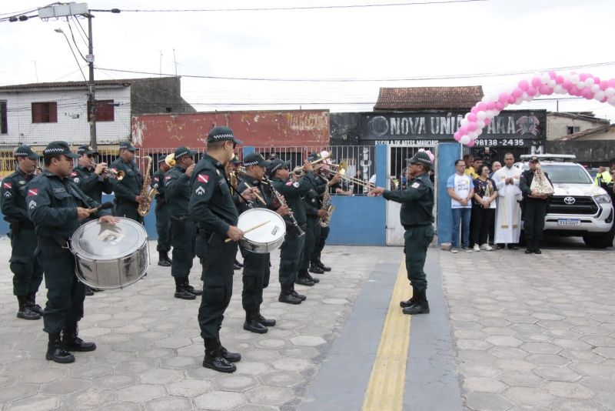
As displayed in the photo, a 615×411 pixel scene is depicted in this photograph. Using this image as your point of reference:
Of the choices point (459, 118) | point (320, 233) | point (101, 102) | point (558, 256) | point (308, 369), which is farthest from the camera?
point (101, 102)

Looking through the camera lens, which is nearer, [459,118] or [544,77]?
[544,77]

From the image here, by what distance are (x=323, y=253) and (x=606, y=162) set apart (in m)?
26.2

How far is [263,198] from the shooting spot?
20.4 feet

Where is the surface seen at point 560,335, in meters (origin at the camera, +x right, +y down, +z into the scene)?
(2.61, 1.34, 5.55)

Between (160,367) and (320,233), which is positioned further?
(320,233)

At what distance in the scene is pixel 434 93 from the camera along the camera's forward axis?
115ft

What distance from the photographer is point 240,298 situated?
23.3ft

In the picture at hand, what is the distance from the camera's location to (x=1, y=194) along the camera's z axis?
626 centimetres

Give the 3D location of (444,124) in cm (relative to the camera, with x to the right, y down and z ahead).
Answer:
(668, -395, 2616)

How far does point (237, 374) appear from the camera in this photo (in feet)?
14.7

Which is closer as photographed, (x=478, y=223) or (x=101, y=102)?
(x=478, y=223)

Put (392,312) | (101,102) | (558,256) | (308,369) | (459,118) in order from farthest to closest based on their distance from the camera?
(101,102) → (459,118) → (558,256) → (392,312) → (308,369)

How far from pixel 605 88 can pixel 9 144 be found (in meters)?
36.9

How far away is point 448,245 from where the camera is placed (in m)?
11.5

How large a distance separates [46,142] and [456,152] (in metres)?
32.3

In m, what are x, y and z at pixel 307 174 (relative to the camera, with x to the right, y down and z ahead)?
(-0.01, -0.41, 7.01)

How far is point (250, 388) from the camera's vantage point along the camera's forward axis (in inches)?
165

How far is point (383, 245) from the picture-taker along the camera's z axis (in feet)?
40.1

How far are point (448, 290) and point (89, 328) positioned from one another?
4761mm

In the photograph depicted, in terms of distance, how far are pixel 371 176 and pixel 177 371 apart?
28.6 feet

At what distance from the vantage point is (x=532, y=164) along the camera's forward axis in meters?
11.0

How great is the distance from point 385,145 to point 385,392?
27.4 ft
